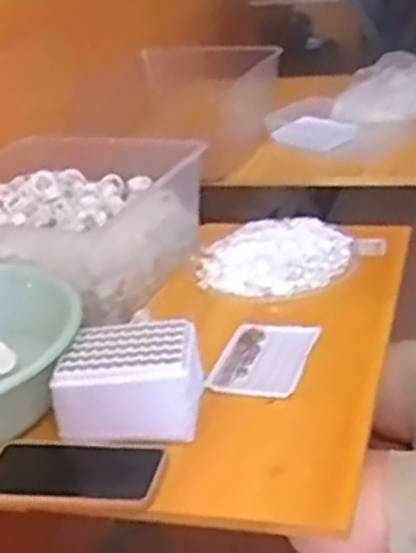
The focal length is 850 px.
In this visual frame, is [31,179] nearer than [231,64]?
Yes

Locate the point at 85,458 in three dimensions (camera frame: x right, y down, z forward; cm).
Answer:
(-11.8, 17.5, 81.2)

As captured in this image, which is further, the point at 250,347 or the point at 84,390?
the point at 250,347

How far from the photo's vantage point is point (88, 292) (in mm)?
976

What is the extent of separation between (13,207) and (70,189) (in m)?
0.081

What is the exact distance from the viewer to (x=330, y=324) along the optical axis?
3.255 feet

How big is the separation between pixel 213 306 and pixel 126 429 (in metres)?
0.301

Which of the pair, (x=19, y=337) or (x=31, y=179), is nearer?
(x=19, y=337)

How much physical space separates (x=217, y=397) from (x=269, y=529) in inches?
7.67

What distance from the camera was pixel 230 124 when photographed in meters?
1.411

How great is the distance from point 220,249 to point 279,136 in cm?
41.3

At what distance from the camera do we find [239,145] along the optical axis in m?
1.429

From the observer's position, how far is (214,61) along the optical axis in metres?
1.515

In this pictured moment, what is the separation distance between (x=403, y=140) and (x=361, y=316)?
18.31 inches

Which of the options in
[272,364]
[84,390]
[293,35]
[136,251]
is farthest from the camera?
[293,35]

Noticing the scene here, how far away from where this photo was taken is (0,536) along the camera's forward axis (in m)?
1.104

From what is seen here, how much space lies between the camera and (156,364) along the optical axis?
0.791 meters

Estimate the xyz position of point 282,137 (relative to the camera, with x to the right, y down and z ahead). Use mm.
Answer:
(128, -234, 1467)

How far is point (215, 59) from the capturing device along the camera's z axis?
1514 millimetres

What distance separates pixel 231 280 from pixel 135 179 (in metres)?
0.217

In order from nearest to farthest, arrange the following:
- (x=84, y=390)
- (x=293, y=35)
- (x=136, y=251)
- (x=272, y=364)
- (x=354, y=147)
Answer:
(x=84, y=390) → (x=272, y=364) → (x=136, y=251) → (x=354, y=147) → (x=293, y=35)

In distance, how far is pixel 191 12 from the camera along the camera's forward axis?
2.043m

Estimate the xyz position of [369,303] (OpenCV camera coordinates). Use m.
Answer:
(0.193, 0.033, 1.009)
